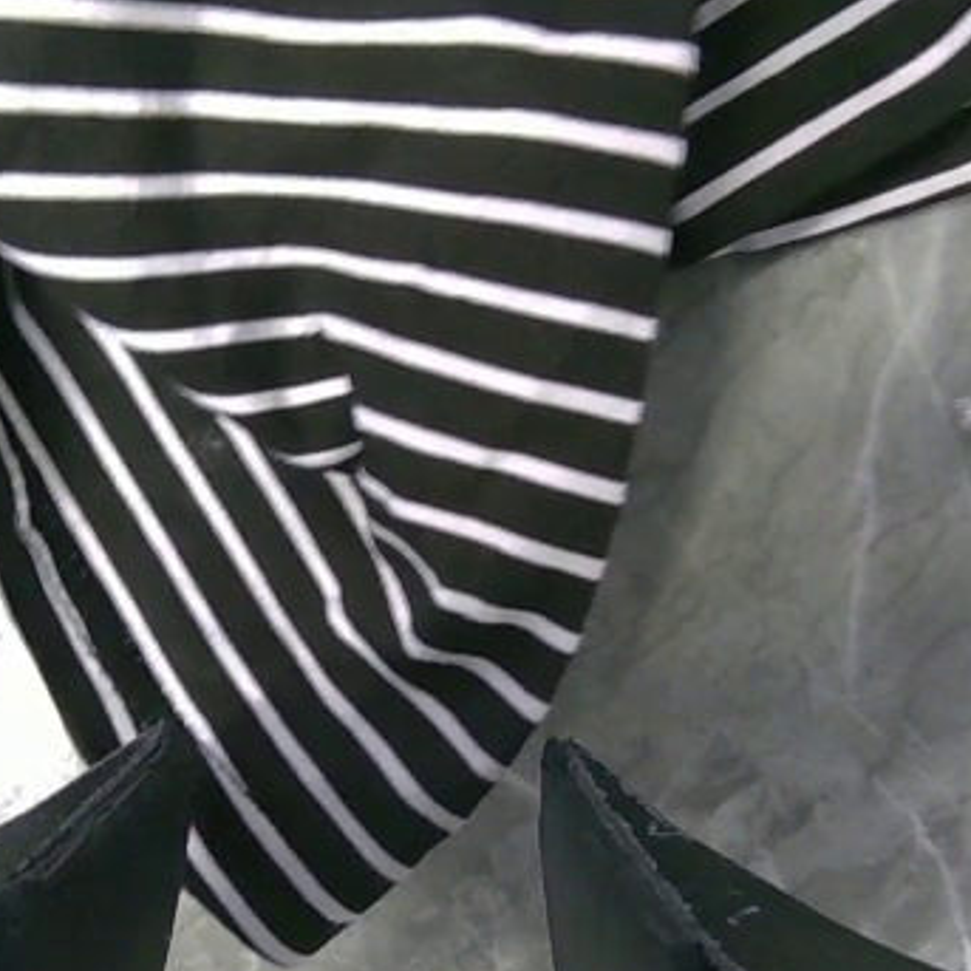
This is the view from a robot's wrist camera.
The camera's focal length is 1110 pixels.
Prompt: Am I, at my fingertips, closer than 4.2 centimeters to the striped cloth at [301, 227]?
A) Yes
B) No
Response: B

